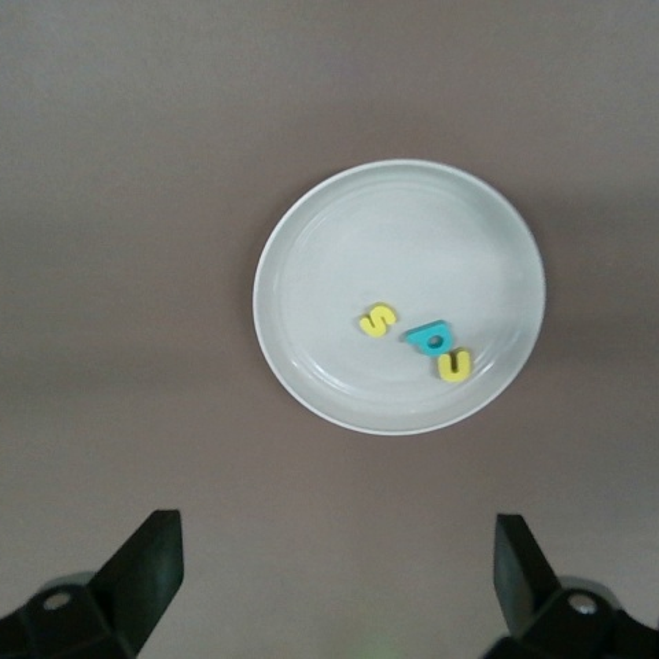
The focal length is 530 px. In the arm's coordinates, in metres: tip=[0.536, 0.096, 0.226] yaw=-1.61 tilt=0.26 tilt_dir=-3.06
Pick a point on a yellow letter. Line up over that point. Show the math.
Yellow letter: pixel (379, 319)
Spot straight below the gripper: (349, 298)
Gap right in the picture ≈ 0.022 m
Gap up in the picture ≈ -0.014 m
Picture right, in the arm's axes = (cos(yaw), sin(yaw)) = (cos(-1.61), sin(-1.61)) = (-0.039, -0.999)
Picture up, in the arm's axes = (-sin(yaw), cos(yaw)) = (0.999, -0.039)
Move = gap right * picture right + gap up * picture up = 0.022 * (-0.039, -0.999) + (-0.014) * (0.999, -0.039) = (-0.015, -0.021) m
Goal = tip + move = (0.536, 0.096) + (-0.015, -0.021) = (0.521, 0.075) m
Distance to move = sqrt((-0.015)^2 + (-0.021)^2) = 0.026 m
Already lined up (within 0.02 m)? 0.026 >= 0.02, so no
